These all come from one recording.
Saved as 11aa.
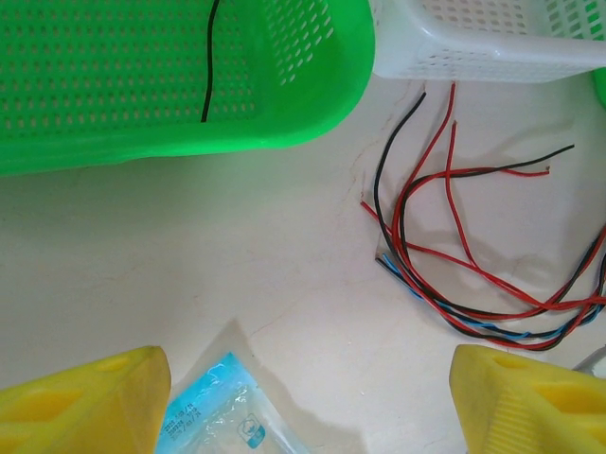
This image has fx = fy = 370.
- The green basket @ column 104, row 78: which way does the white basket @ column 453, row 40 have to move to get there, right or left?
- left
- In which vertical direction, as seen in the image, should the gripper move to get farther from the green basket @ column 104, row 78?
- down
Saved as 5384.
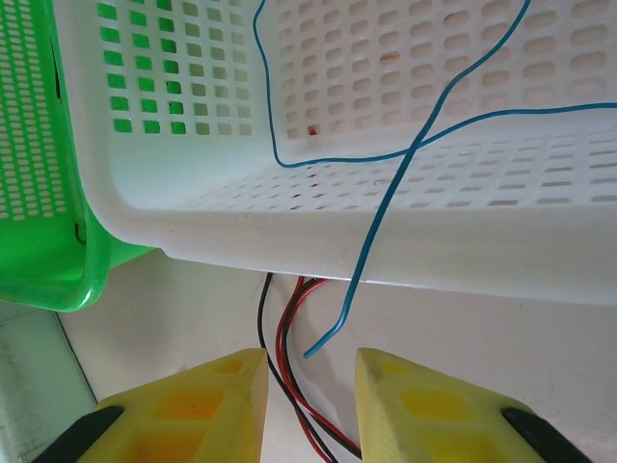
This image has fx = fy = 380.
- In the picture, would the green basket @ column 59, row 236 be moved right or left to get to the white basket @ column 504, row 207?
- right
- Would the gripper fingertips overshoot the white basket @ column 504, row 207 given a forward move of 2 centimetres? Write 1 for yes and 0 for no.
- 1
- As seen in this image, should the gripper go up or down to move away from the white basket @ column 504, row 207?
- down
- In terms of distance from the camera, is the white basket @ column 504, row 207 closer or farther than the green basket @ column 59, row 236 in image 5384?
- closer
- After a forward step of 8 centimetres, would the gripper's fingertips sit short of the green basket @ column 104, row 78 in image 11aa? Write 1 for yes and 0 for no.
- 1
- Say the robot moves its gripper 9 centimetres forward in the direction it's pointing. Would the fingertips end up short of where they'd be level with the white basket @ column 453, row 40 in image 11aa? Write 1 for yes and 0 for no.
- 1
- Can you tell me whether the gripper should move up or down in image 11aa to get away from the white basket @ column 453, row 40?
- down
